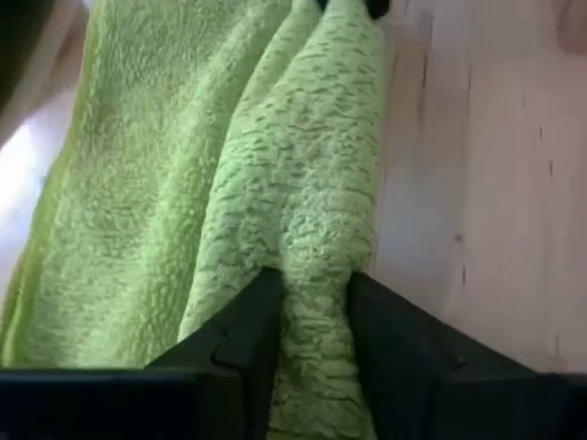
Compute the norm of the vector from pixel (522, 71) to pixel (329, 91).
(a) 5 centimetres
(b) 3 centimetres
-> a
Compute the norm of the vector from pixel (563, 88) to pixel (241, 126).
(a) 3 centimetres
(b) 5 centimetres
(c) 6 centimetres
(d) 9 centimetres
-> d
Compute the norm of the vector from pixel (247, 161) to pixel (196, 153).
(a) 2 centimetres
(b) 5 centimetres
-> a
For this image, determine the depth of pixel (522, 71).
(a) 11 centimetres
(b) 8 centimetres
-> a
